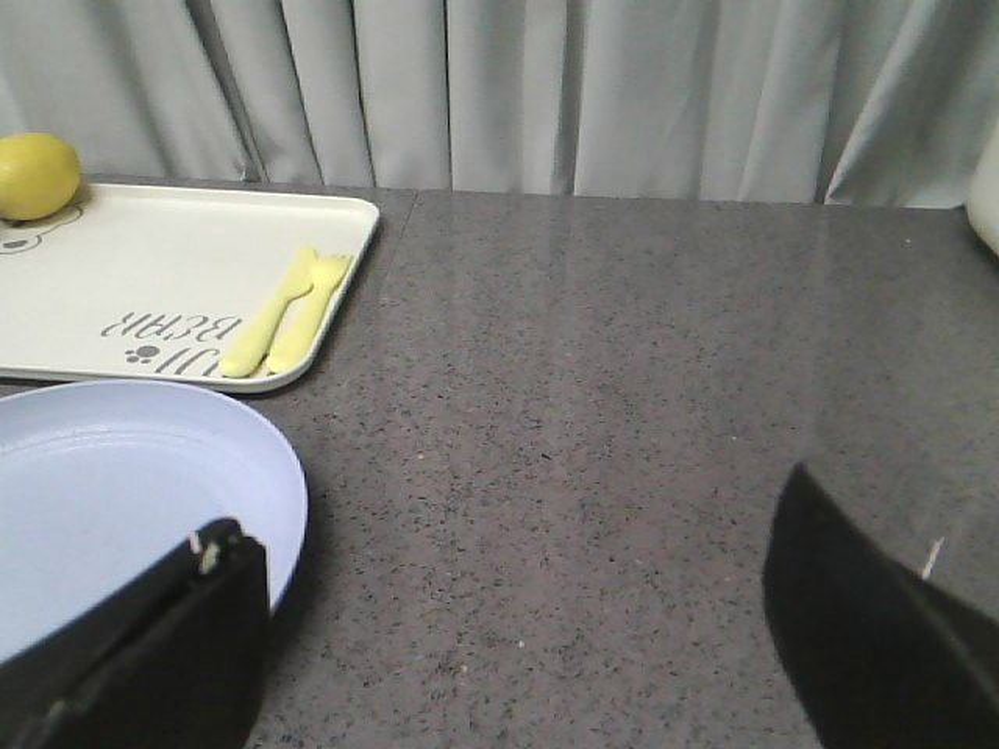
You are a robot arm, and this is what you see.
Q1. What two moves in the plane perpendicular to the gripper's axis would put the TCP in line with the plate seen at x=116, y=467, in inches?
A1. 7.7 inches left, 4.7 inches down

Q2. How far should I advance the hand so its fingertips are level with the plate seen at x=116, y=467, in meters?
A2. 0.247 meters

